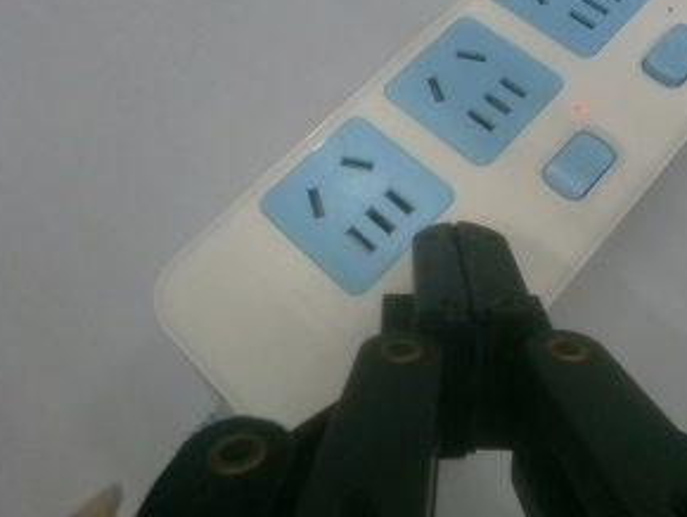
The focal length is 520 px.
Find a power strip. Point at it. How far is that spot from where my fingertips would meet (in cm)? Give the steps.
Where the fingertips would meet: at (449, 262), depth: about 11.2 cm
Power strip: at (512, 131), depth: about 12.7 cm
Ahead = object depth - fingertip depth = 12.7 - 11.2 = 1.5 cm
Right of the fingertips: about 1.7 cm
Down from the fingertips: about -3.1 cm
Distance = sqrt(ahead^2 + right^2 + down^2) = sqrt(1.5^2 + 1.7^2 + (-3.1)^2) = 3.8 cm
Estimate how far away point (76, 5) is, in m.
0.184
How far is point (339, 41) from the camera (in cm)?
17.5
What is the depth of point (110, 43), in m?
0.178
